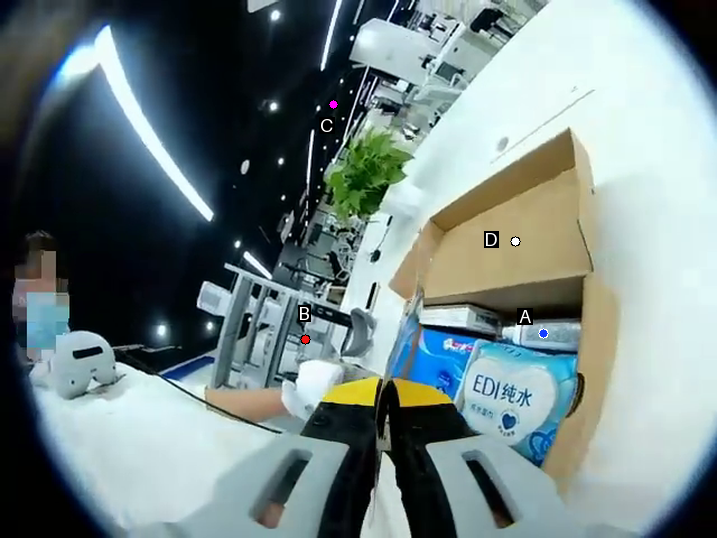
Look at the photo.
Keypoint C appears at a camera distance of 4.574 meters.
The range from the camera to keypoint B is 2.308 meters.
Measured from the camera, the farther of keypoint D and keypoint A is keypoint D.
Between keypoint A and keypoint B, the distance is 2.393 meters.
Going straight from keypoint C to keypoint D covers 6.096 meters.
